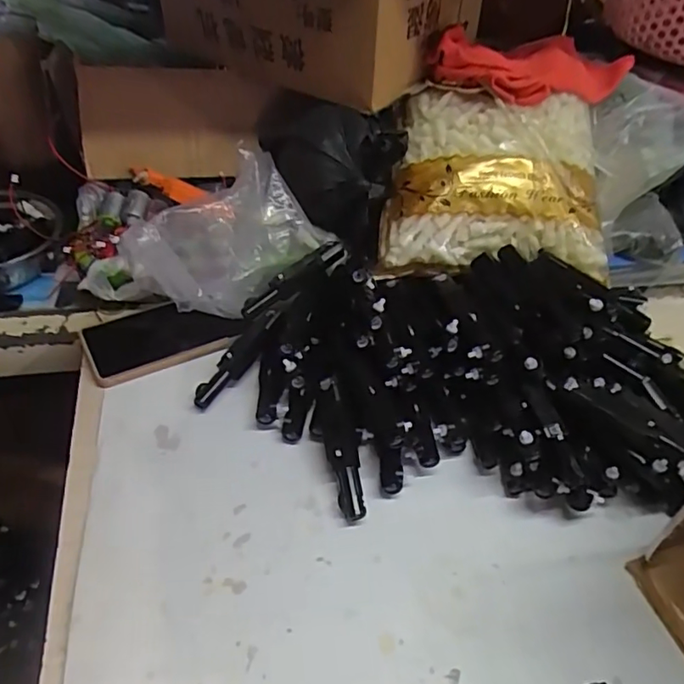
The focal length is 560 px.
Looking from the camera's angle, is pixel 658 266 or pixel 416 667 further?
pixel 658 266

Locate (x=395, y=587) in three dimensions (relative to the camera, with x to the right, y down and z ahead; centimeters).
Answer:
(4.0, 18.1, 41.4)

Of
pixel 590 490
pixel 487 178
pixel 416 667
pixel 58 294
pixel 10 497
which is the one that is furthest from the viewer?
pixel 10 497

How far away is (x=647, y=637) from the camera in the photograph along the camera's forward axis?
403 millimetres

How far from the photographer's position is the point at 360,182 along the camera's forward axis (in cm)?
56.0

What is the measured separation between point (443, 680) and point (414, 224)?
0.38 m

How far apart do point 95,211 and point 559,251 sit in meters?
0.47

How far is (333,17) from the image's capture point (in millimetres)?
554

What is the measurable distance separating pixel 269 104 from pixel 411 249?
236 mm

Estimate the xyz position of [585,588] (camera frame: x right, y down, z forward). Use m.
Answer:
(0.185, 0.187, 0.427)

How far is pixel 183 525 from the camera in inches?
16.90

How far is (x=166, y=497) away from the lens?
445mm

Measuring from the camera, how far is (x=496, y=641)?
1.289 feet

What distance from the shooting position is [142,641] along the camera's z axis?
36.6 centimetres

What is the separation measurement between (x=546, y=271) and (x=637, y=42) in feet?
1.28

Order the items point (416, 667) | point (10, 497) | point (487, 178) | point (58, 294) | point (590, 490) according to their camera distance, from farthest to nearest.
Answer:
point (10, 497) > point (58, 294) > point (487, 178) > point (590, 490) > point (416, 667)

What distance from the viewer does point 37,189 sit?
0.63 m

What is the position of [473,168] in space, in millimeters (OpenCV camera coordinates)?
(126, -165, 535)

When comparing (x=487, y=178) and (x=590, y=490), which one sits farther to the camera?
(x=487, y=178)

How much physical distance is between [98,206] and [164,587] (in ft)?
1.32

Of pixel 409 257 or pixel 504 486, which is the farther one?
pixel 409 257

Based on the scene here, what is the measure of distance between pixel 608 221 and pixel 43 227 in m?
0.60

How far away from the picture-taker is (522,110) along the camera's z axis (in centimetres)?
54.4
